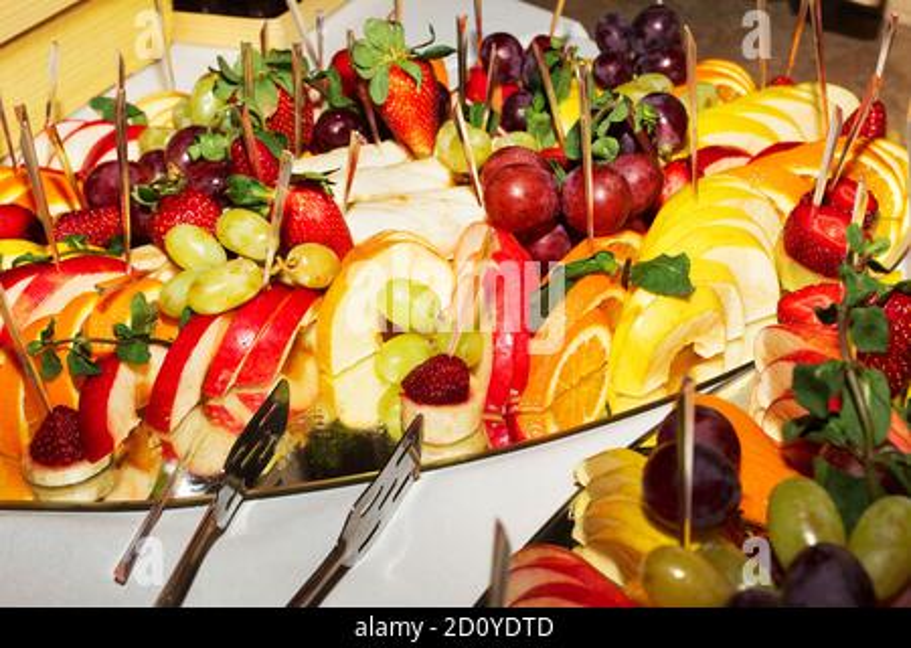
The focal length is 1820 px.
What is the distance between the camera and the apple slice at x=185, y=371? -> In camera coordinates, the apple slice at x=185, y=371 has a depth of 36.5 in.
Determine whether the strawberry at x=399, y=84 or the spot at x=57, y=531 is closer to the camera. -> In the comparison between the strawberry at x=399, y=84 and the spot at x=57, y=531, the closer to the camera is the spot at x=57, y=531.
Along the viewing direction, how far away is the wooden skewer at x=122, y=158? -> Along the camera's viewing axis, the wooden skewer at x=122, y=158 is 38.5 in out.
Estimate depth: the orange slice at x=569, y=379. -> The orange slice at x=569, y=379 lies at roughly 37.0 in from the camera.
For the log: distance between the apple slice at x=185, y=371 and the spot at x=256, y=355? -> The apple slice at x=185, y=371 and the spot at x=256, y=355 sit about 1.5 in from each other.
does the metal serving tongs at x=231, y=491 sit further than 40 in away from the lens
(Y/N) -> N
